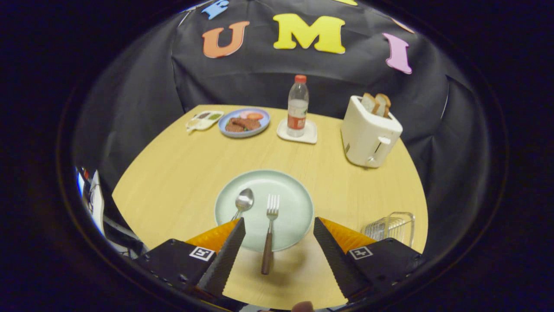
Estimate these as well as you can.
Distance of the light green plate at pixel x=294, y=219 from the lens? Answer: About 26 centimeters
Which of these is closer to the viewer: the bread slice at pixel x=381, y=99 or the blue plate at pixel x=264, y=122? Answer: The bread slice
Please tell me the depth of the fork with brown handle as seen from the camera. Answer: About 29 centimeters
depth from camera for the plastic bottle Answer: About 35 centimeters
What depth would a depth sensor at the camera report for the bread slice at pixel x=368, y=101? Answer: About 32 centimeters
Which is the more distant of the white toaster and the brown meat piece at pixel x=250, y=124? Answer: The brown meat piece
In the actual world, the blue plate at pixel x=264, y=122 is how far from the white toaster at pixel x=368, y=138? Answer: About 37 centimeters
